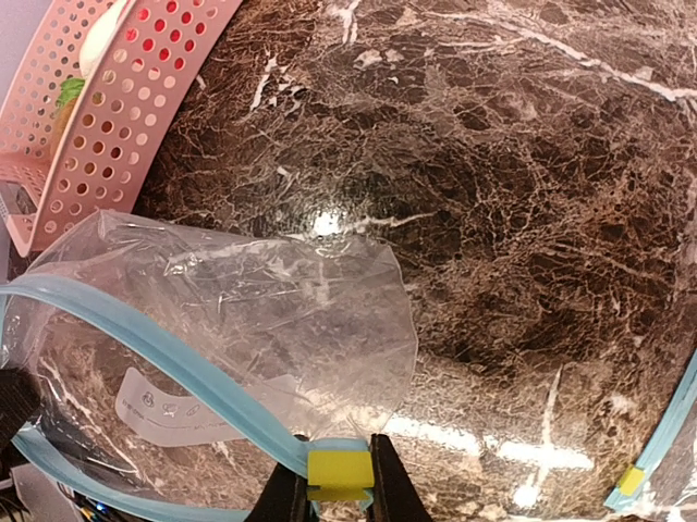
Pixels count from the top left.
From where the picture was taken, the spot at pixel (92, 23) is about 27.8 cm away.
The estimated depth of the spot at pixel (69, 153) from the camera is 18.2 cm.
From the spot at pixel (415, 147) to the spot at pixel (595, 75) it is 10.7 cm.
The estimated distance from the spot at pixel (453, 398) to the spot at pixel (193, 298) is 15.9 cm.
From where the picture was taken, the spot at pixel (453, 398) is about 16.6 cm away.
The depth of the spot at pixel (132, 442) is 25.0 cm.
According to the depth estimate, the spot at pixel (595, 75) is 14.4 cm from the camera.
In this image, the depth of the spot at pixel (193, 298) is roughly 21.6 cm.
